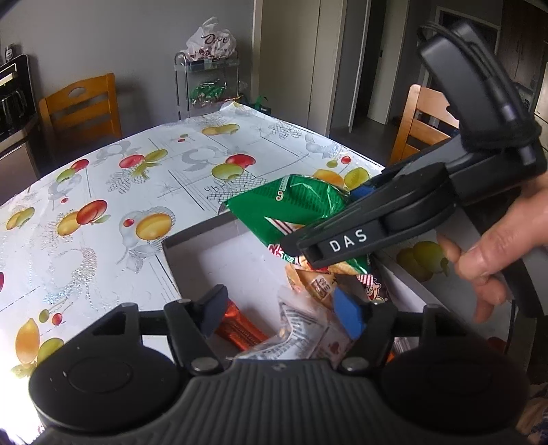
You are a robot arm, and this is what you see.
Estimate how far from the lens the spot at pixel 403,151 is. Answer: 89.7 cm
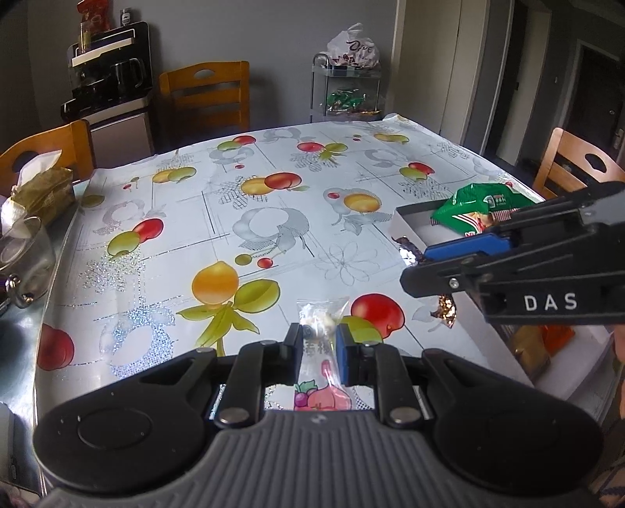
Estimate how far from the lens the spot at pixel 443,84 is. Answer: 197.2 cm
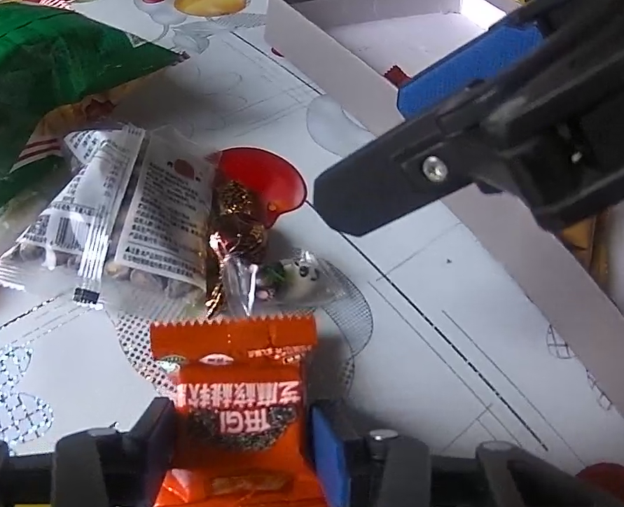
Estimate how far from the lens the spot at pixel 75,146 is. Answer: 20.3 cm
